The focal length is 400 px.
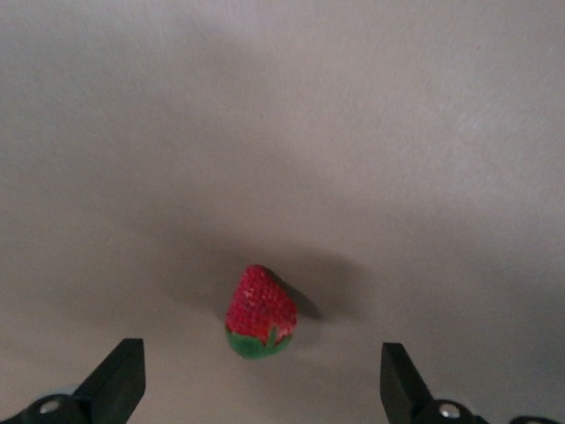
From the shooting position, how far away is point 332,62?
15.9 centimetres

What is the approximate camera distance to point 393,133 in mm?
164

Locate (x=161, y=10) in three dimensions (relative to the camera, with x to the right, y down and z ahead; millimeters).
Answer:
(-48, -79, 158)

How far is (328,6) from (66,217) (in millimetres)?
145

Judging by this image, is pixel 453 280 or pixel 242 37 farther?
pixel 453 280

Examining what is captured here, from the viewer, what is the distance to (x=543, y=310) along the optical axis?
180 mm

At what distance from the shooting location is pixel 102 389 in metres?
0.12

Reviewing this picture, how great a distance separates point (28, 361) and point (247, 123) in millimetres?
165

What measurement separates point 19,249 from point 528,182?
0.23 m

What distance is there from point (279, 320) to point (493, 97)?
0.12 meters

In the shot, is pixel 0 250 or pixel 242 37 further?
pixel 0 250

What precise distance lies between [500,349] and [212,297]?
13.8 cm

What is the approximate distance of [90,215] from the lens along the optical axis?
0.598ft

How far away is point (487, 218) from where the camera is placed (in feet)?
0.56

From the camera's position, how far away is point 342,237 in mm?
177

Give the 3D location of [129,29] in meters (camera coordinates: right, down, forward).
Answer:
(-0.061, -0.073, 0.161)

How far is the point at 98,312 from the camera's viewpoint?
195mm

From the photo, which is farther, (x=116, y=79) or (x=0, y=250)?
(x=0, y=250)

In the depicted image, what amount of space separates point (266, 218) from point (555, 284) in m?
0.13

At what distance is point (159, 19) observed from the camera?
159 mm

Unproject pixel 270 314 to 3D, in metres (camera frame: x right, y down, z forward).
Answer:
(-0.005, 0.042, 0.166)
